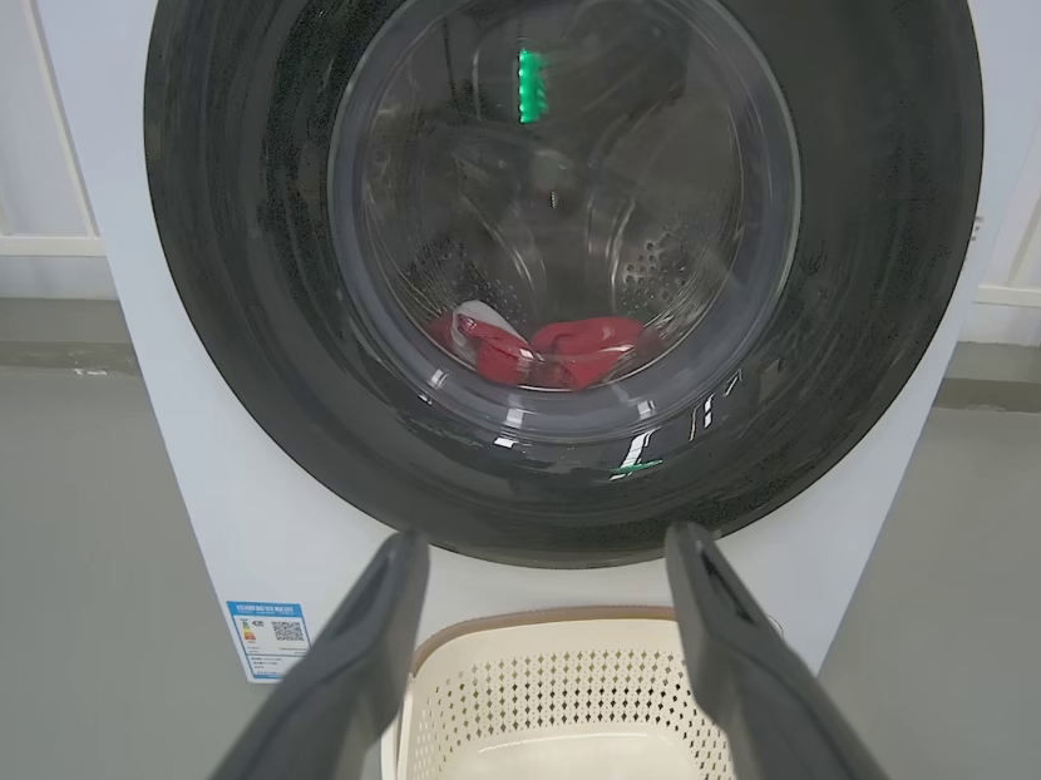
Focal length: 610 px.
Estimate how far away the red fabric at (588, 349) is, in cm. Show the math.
Physical size ~ 5.3 cm
Edge pixels: (585, 320), (592, 383)
Size in pixels = sqrt((592 - 585)**2 + (383 - 320)**2) = 63 px
Distance = focal length * physical size / size in pixels = 610 * 5.3 / 63 = 51.3 cm
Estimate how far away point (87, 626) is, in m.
0.689
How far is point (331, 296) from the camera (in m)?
0.403
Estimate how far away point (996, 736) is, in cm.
62.9
